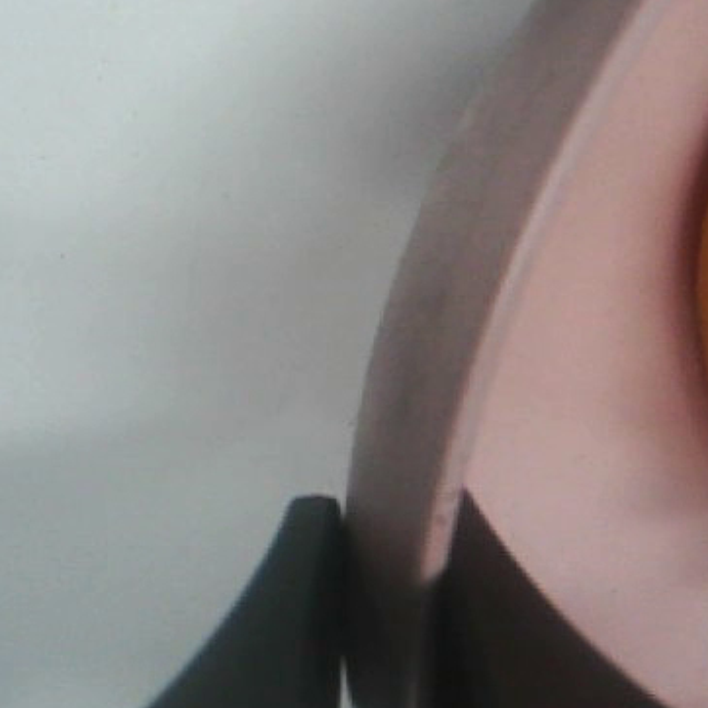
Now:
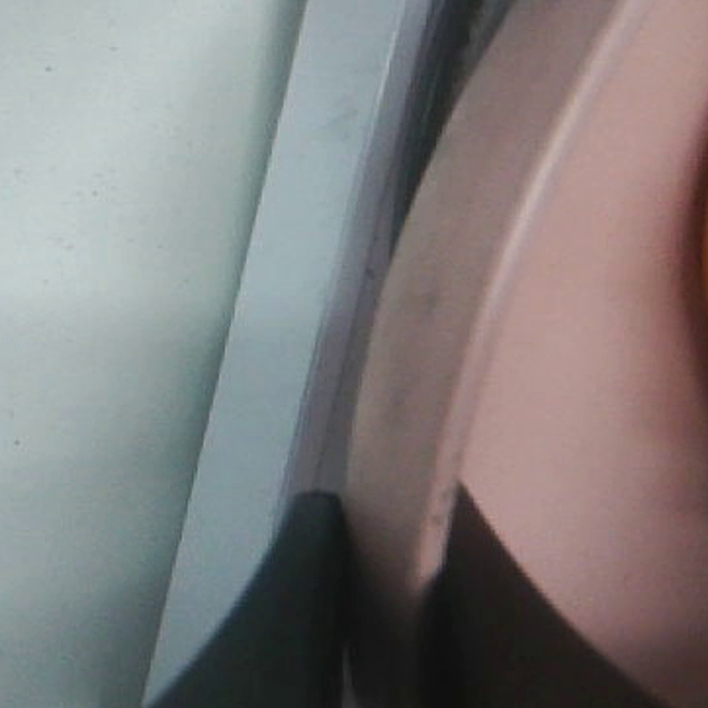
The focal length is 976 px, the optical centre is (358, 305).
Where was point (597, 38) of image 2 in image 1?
moved
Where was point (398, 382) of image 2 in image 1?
moved
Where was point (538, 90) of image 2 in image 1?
moved
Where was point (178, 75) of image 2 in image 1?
out of view
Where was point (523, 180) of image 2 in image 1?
moved
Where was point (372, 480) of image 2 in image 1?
moved
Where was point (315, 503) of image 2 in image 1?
on the gripper
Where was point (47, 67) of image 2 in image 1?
out of view
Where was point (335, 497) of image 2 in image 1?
on the gripper
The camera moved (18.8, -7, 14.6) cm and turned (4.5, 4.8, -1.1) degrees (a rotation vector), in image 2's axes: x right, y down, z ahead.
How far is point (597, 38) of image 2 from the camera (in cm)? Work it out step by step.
In image 1: it moved, so can't triangulate
Depth by eye: about 8.6 cm
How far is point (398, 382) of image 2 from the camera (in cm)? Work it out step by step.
In image 1: it moved, so can't triangulate
Depth by eye: about 9.9 cm
